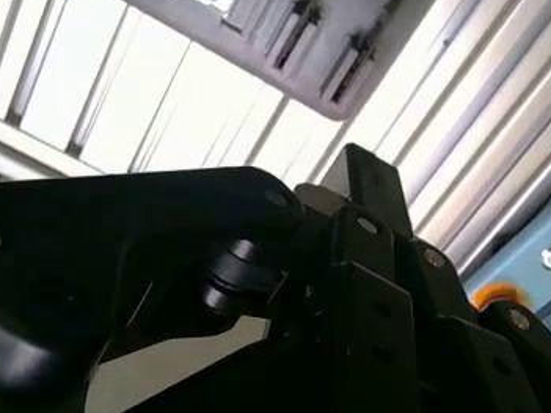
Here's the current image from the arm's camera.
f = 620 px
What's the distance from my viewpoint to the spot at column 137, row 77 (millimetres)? It's about 375 millimetres away.
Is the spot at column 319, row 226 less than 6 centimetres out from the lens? No.
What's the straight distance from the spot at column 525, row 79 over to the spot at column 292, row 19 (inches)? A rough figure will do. Approximately 6 inches.
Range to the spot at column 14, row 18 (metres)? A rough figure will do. Roughly 0.37 metres from the viewpoint.
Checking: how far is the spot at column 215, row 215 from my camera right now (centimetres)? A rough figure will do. Around 10 centimetres.
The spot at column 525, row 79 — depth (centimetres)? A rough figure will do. Roughly 35 centimetres from the viewpoint.
